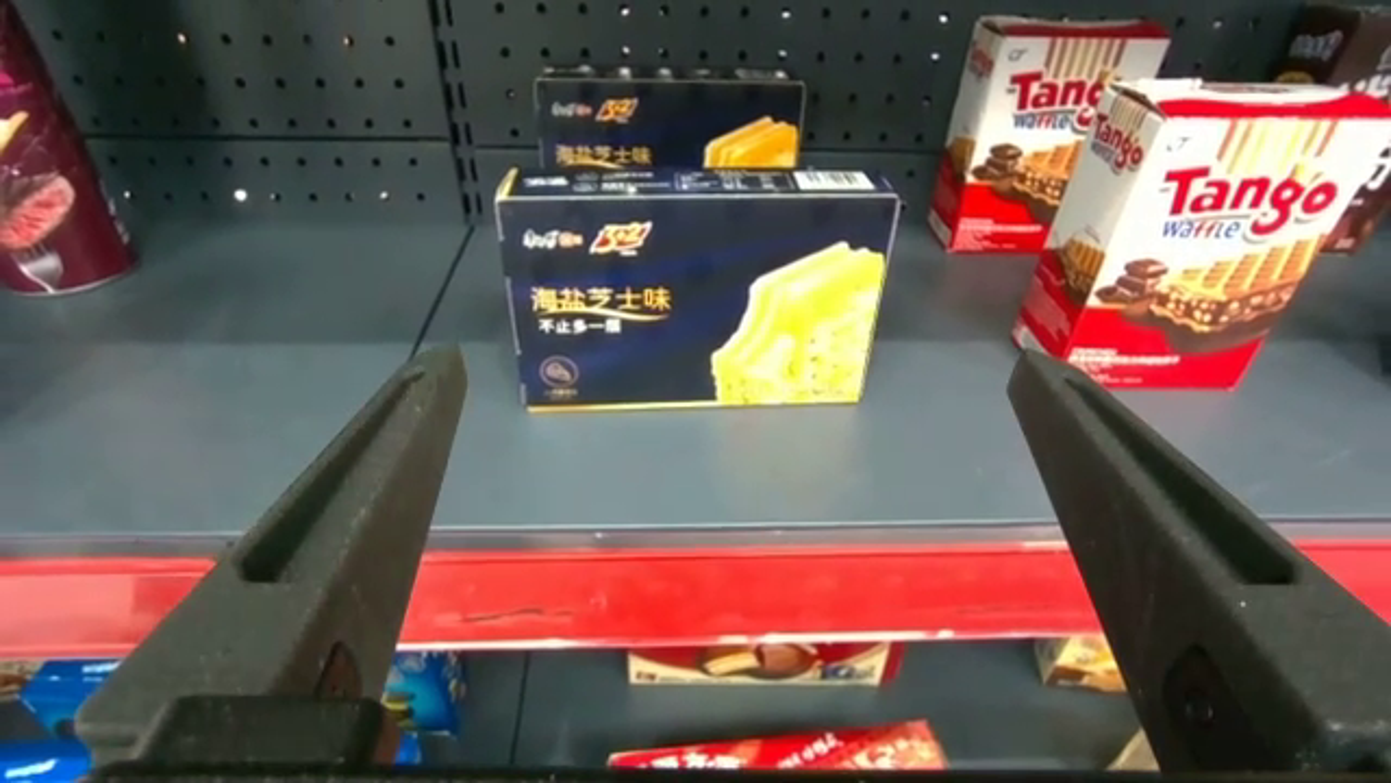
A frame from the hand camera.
**What's the minimum gripper opening that fits around the dark blue box at (698, 275)?
(1) 0.02 metres
(2) 0.06 metres
(3) 0.04 metres
(4) 0.10 metres**
4

**What's your best estimate of how long the dark blue box at (698, 275) is?
(1) 0.15 metres
(2) 0.32 metres**
1

**What distance is the can at (66, 242) from the camera at?
(1) 0.40 metres
(2) 0.82 metres**
1

